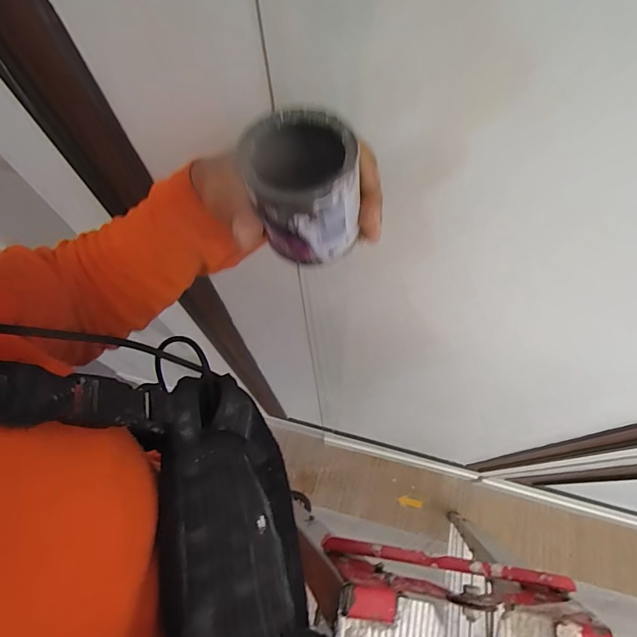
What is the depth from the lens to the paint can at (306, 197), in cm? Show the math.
Edges: (299, 107), (299, 266)
Real size parallel to the image plane ≈ 9.5 cm
Size in pixels = 266 − 107 = 159 px
Focal length ≈ 390 px
Depth = focal length × real size ÷ size in pixels = 390 × 9.5 ÷ 159 = 23.3 cm
